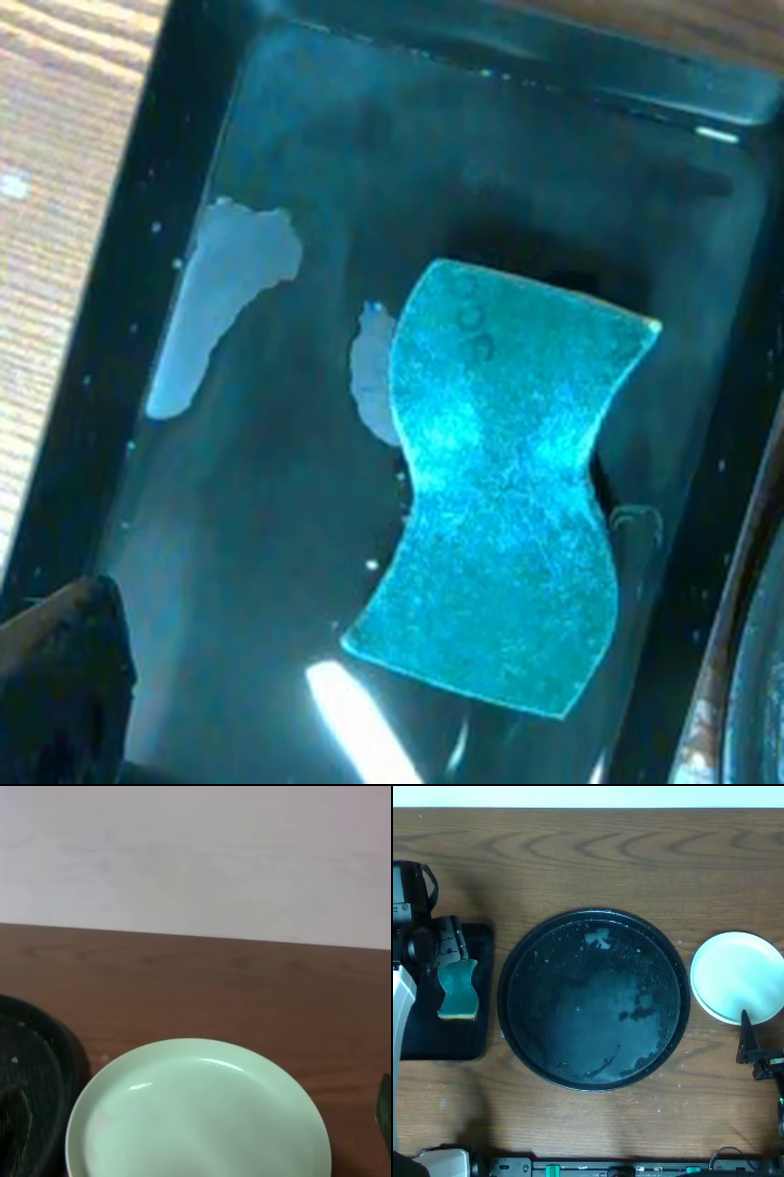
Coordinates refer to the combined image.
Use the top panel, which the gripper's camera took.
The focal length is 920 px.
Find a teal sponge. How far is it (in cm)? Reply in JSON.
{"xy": [502, 488], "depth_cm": 24.8}
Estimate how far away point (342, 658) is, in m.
0.279
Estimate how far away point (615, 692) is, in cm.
27.3
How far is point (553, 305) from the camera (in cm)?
24.6
